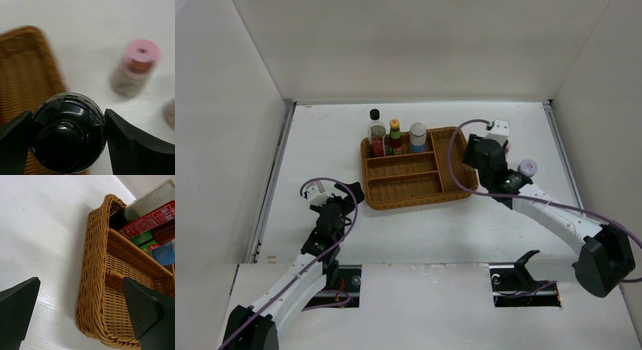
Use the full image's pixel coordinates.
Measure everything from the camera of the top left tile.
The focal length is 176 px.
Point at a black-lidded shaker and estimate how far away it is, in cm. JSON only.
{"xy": [67, 132], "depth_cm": 10.3}
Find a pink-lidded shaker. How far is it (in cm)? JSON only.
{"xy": [136, 67], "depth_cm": 23.0}
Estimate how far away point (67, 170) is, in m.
0.114
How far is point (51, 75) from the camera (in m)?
0.290
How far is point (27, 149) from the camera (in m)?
0.133
